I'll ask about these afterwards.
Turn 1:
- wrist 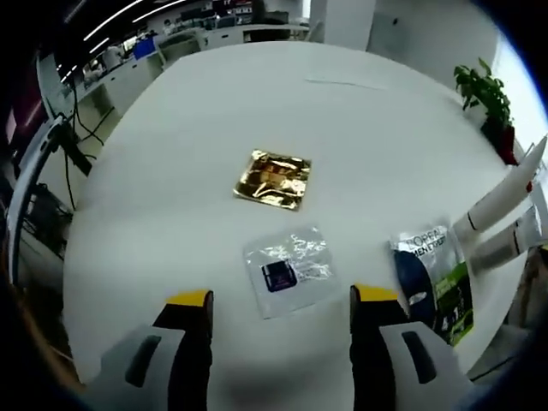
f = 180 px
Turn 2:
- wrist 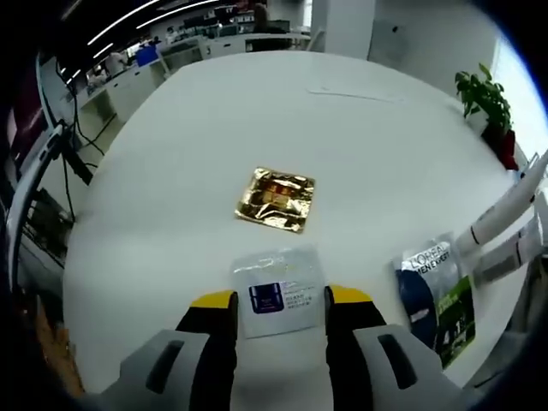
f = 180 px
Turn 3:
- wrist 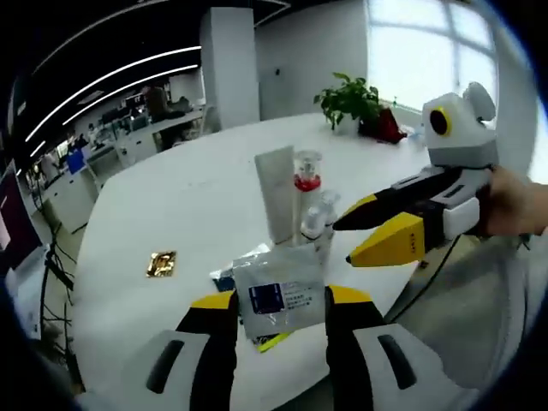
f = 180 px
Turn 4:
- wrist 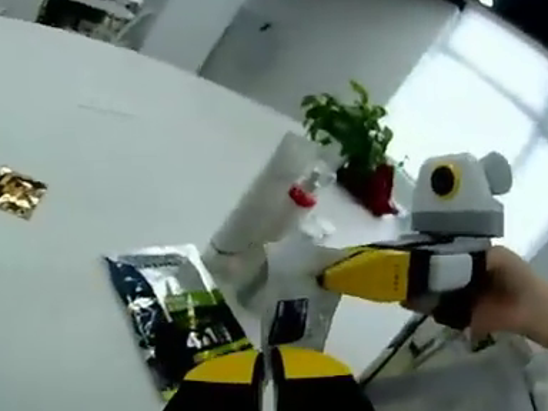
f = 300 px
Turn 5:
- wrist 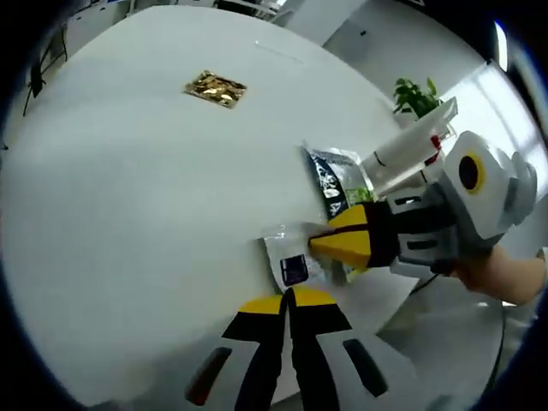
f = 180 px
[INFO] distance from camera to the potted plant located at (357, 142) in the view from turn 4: 101.4 cm
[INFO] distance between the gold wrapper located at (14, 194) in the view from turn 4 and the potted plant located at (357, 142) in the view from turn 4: 98.8 cm
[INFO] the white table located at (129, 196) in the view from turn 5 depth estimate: 9.6 cm
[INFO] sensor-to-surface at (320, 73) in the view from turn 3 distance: 222.7 cm
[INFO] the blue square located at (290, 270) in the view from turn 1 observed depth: 13.5 cm
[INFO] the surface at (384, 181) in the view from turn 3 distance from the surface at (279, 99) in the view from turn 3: 326.1 cm
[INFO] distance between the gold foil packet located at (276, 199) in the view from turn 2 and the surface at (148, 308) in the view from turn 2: 16.5 cm
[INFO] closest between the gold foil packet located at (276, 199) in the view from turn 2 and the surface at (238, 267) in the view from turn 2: The surface at (238, 267) in the view from turn 2
